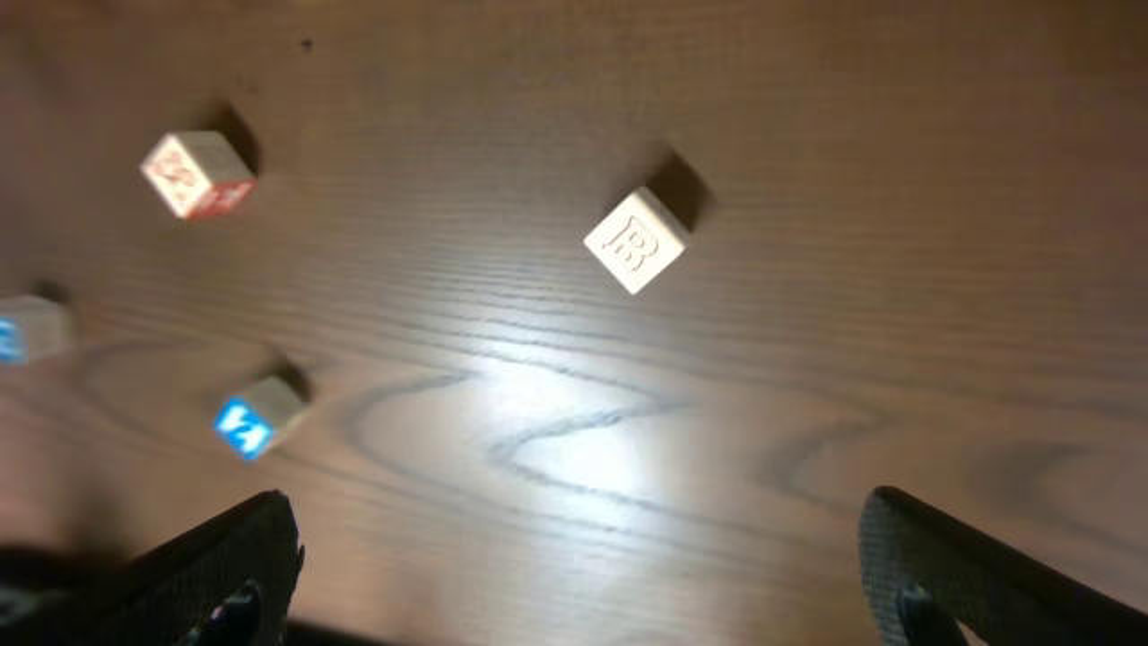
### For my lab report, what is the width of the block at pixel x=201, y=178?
41 millimetres

